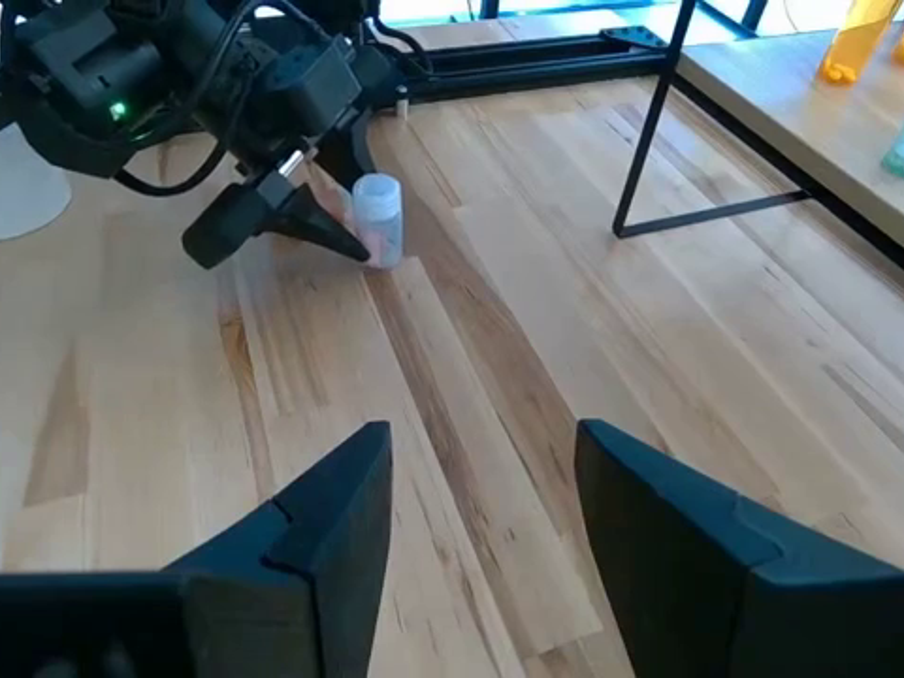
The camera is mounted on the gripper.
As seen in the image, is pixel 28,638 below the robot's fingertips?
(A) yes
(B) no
A
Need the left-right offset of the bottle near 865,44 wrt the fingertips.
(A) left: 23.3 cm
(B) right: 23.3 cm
B
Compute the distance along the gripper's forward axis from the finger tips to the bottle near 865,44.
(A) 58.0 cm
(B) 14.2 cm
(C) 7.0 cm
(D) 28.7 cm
D
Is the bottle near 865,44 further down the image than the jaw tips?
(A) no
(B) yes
A
